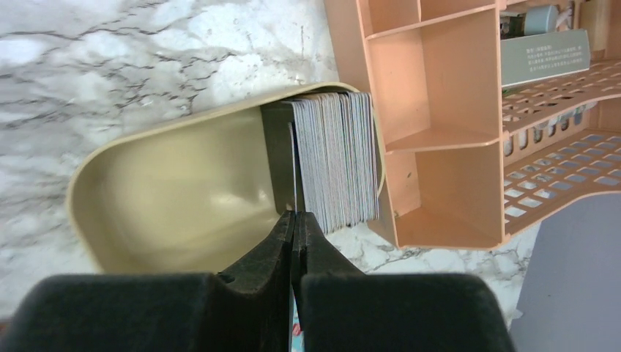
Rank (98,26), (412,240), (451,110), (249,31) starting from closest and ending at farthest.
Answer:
(98,26) < (249,31) < (451,110) < (412,240)

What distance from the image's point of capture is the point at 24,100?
174 mm

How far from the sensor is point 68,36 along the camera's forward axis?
175 millimetres

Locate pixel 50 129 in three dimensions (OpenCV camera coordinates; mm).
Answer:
(-152, -28, 182)

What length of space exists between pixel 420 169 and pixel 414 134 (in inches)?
2.00

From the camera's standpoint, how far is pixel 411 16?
19.4 cm

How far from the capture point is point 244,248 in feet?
0.757

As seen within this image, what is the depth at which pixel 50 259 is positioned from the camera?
19.8 cm

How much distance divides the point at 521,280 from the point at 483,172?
28.2cm

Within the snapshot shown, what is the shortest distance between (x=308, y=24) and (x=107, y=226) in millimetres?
191

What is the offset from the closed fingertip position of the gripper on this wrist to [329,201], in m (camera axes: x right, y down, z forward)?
(0.017, -0.004, 0.049)

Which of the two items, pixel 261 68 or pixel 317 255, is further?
pixel 261 68

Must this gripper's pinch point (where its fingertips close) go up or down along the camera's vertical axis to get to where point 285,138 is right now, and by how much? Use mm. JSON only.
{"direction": "up", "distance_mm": 42}

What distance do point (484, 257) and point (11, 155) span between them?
17.11 inches

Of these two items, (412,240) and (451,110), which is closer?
(451,110)

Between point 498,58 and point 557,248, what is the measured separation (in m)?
0.349

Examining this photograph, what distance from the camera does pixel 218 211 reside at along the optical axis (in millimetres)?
230

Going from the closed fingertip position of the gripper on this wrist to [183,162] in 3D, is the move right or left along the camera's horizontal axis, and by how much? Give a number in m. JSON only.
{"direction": "left", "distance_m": 0.080}

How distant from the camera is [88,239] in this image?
16.8 cm

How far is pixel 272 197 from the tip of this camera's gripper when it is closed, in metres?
0.096

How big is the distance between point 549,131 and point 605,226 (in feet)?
0.443

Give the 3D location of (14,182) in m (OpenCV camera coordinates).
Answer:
(-0.172, 0.003, 0.181)

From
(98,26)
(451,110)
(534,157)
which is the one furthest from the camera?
(534,157)

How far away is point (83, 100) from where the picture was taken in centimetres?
18.5

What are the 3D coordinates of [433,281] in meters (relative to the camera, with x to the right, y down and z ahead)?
(0.013, 0.011, 0.033)

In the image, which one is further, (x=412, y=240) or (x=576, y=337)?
(x=576, y=337)

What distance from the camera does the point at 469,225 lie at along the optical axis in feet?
0.838
